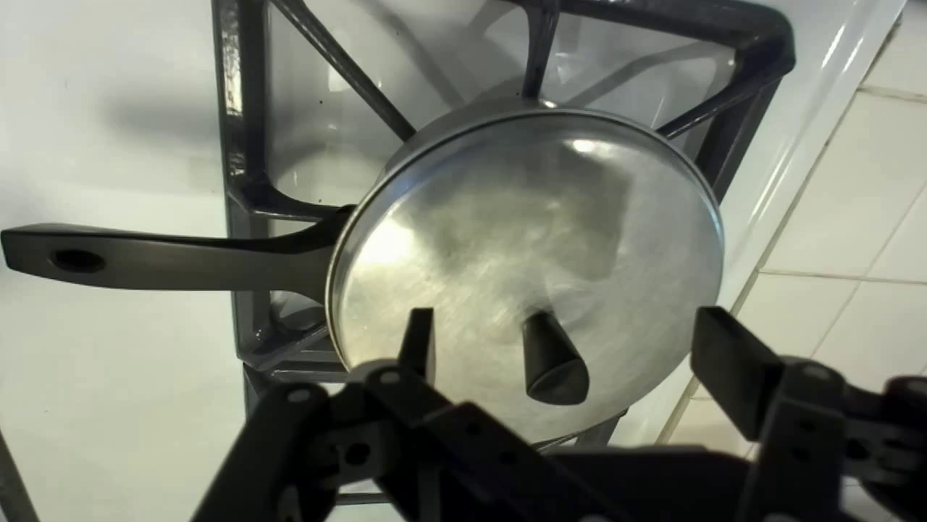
How wide does the hand have to open to take the knob seen at x=555, y=359? Tell me briefly. Approximately 0.8 inches.
Which of the silver lid seen at x=517, y=264 and the tiled counter seen at x=848, y=203 is at the front, depth-wise? Answer in a sentence. That's the silver lid.
Say which is nearer to the lens: the burner grate seen at x=250, y=109 or the knob seen at x=555, y=359. Answer in a sentence. It looks like the knob is nearer.
